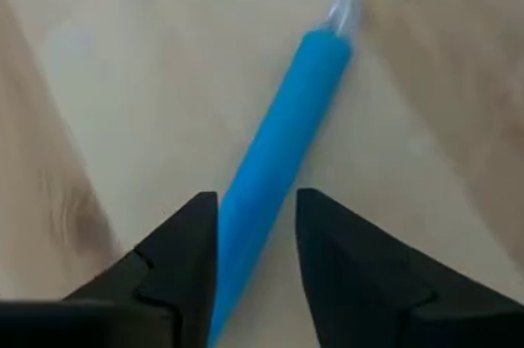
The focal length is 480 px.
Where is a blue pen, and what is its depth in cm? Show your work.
Position in the image: (257, 192)
Edge pixels: (247, 153), (294, 175)
Size in pixels = √((294 - 247)² + (175 - 153)²) = 52 px
Real size ≈ 1.3 cm
Distance = focal length · real size / size in pixels = 480 · 1.3 / 52 = 12.0 cm
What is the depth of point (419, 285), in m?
0.063
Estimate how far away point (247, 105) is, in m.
0.132
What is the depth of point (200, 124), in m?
0.135
